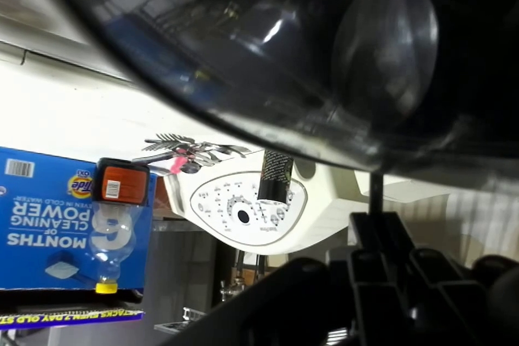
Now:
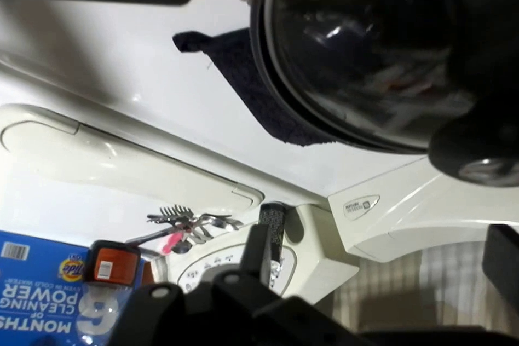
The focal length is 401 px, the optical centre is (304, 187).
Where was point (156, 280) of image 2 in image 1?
[170, 197]
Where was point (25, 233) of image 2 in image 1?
[27, 149]
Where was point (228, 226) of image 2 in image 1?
[234, 153]
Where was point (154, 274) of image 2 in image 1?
[168, 190]
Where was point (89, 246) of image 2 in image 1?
[95, 162]
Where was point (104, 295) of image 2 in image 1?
[116, 213]
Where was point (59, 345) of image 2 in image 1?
[76, 259]
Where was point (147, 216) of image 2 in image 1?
[145, 141]
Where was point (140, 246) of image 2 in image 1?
[149, 164]
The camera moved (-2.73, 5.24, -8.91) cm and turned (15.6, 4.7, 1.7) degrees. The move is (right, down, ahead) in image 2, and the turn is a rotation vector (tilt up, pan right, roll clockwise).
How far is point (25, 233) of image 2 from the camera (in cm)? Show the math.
In image 1: (27, 149)
Lens distortion: small
Corrected for the turn = (27, 149) rotated by (-15.6, -4.7, -1.7) degrees = (-29, 270)
Disparity in x = -29 - 25 = -54 px
Pixels from centre = -29 - 304 = -333 px
Depth = (focal length * move right - pixels from centre * move ahead) / disparity = (401 * (-2.73) - (-333) * (-8.91)) / (-54) = (-1094.73 - 2967.03) / (-54) = -4061.76 / (-54) = 75.2 cm
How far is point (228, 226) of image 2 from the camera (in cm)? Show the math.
In image 1: (234, 153)
Lens distortion: small
Corrected for the turn = (234, 153) rotated by (-15.6, -4.7, -1.7) degrees = (199, 266)
Disparity in y = 266 - 226 = 40 px
Pixels from centre = 266 - 187 = 79 px
Depth = (focal length * move down - pixels from centre * move ahead) / disparity = (401 * 5.24 - 79 * (-8.91)) / 40 = (2101.24 - (-703.89)) / 40 = 2805.13 / 40 = 70.1 cm
